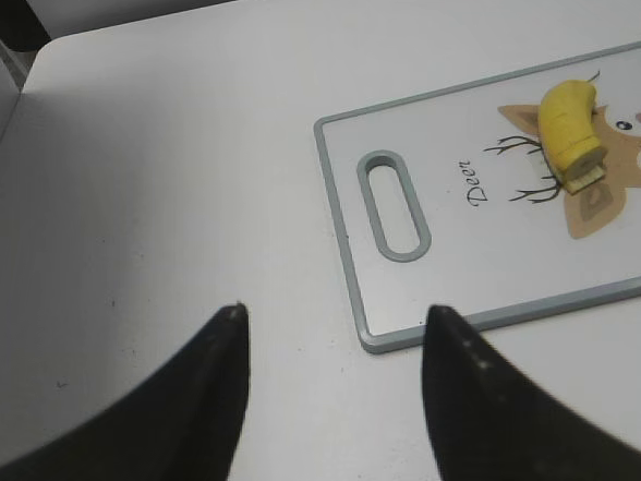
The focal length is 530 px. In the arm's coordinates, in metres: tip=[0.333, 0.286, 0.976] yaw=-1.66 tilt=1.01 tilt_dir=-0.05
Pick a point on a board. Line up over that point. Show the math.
Board: at (339, 208)
Going straight down, the gripper lands: below the picture
Error right in the picture: about -0.005 m
Error up in the picture: about 0.199 m
Picture right, in the arm's axes = (cos(yaw), sin(yaw)) = (cos(-1.66), sin(-1.66)) = (-0.089, -0.996)
Picture up, in the arm's axes = (-sin(yaw), cos(yaw)) = (0.996, -0.089)
Move = error right * picture right + error up * picture up = -0.005 * (-0.089, -0.996) + 0.199 * (0.996, -0.089) = (0.199, -0.013) m
Goal = tip + move = (0.333, 0.286) + (0.199, -0.013) = (0.532, 0.273) m
Distance to move = sqrt(0.199^2 + (-0.013)^2) = 0.199 m
Lined up before the move (within 0.02 m)? 0.199 >= 0.02, so no
